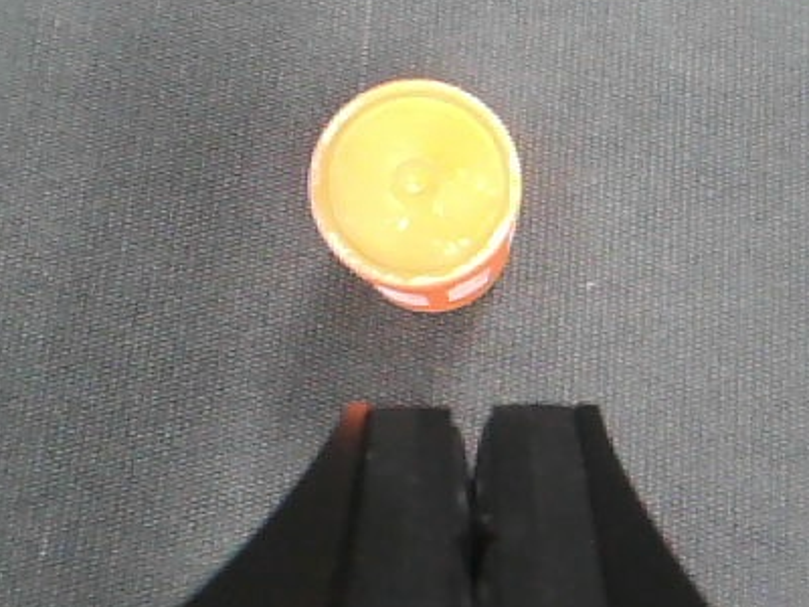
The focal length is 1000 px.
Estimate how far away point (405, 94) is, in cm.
22.3
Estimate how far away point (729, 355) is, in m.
0.280
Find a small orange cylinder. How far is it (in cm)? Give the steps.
Location: (417, 172)
Edge pixels: (310, 195), (520, 195)
Span in pixels = 520 − 310 = 210 px
Real span ≈ 4.6 cm
Depth = focal length × real span / span in pixels = 1000 × 4.6 / 210 = 21.9 cm
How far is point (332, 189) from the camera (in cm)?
22.0
